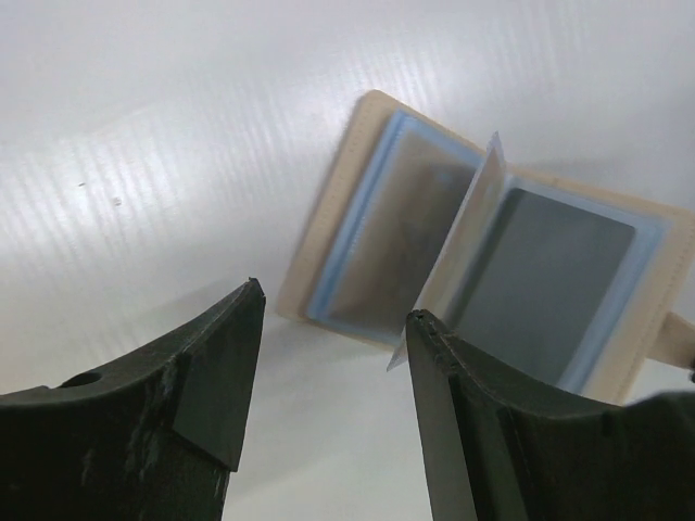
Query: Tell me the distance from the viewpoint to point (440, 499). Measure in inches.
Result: 4.0 inches
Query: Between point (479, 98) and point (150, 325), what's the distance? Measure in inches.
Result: 6.9 inches
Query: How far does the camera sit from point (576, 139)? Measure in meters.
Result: 0.210 meters
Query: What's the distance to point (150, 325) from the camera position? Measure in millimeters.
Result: 176 millimeters
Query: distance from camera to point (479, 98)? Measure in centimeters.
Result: 19.4 centimeters
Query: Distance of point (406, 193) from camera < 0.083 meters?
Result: No
